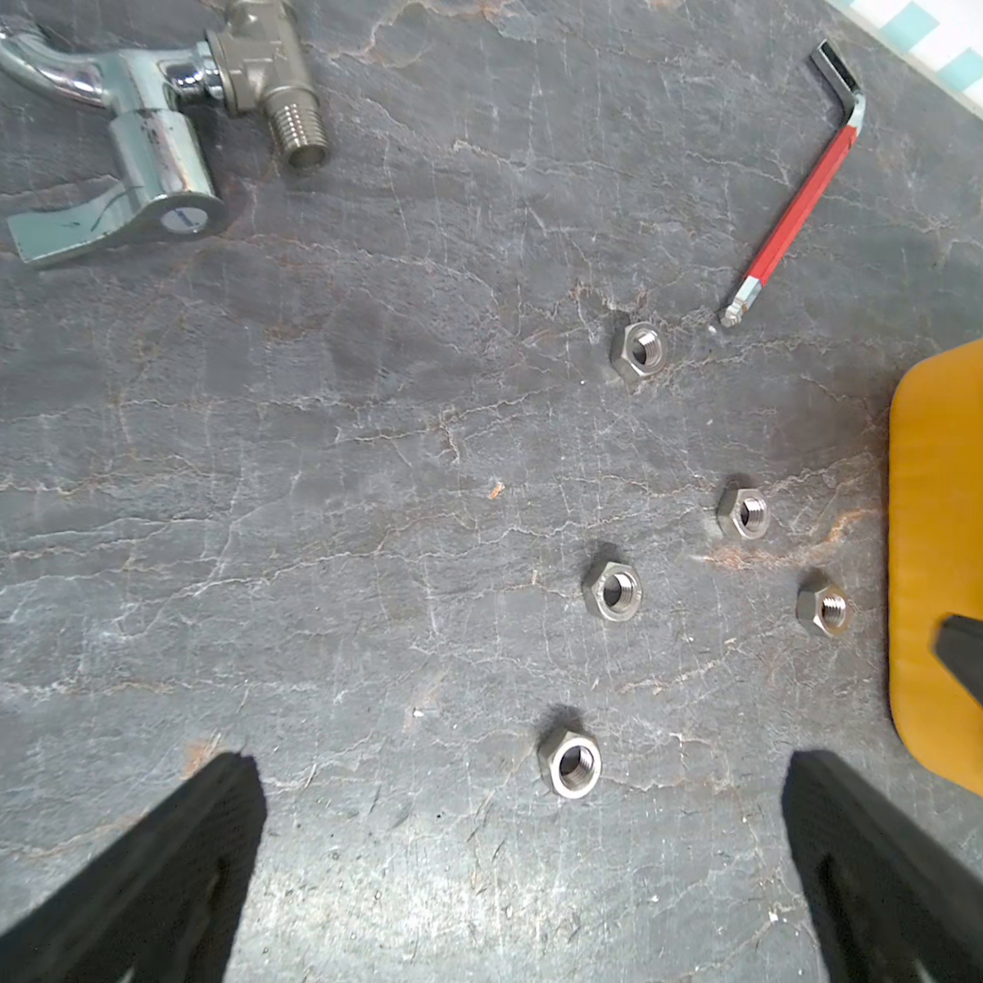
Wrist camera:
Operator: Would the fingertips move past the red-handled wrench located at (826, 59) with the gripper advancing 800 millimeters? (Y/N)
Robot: Y
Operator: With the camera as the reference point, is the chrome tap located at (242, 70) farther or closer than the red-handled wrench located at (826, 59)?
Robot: closer
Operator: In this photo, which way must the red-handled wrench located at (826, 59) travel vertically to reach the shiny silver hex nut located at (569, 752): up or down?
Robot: down
